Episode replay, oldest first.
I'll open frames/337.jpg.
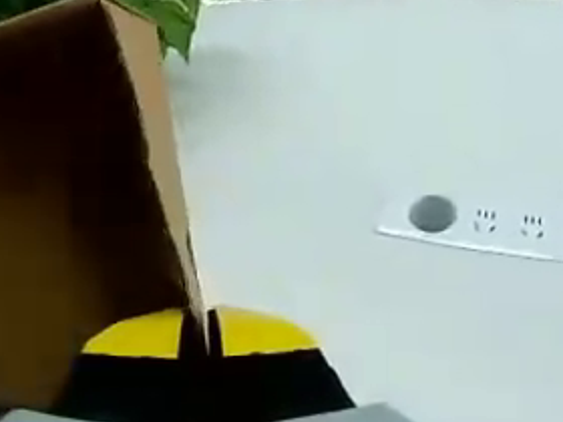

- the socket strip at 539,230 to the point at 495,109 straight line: 17.2 cm
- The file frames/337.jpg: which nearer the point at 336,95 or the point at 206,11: The point at 336,95
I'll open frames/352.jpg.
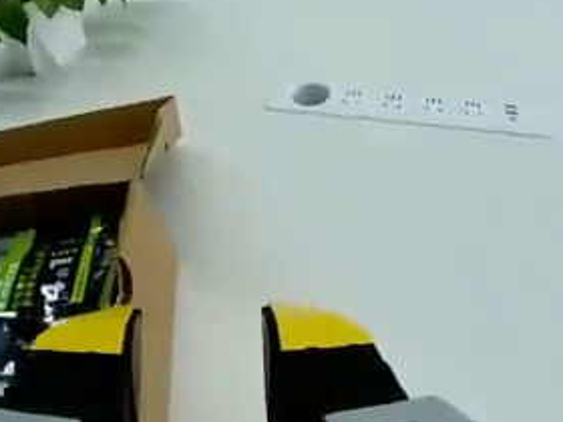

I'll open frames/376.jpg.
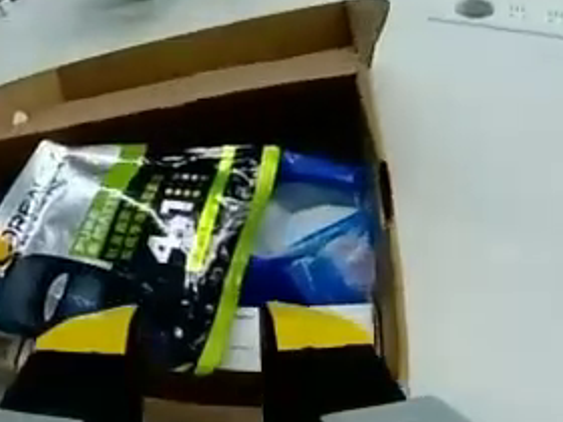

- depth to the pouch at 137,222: 19.3 cm
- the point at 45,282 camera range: 18.2 cm
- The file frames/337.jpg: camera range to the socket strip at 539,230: 29.1 cm
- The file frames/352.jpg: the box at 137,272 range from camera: 21.3 cm
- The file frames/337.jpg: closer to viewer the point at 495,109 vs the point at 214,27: The point at 495,109
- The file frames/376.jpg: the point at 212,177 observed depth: 20.1 cm
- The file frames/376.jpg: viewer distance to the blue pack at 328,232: 18.6 cm
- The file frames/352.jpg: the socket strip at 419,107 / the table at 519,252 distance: 18.2 cm
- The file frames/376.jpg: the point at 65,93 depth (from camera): 37.7 cm
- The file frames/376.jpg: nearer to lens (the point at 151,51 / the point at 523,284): The point at 523,284
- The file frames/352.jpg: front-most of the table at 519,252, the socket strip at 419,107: The table
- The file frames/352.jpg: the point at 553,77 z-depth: 39.2 cm
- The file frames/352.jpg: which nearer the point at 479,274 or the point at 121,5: The point at 479,274
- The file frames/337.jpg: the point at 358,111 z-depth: 45.9 cm
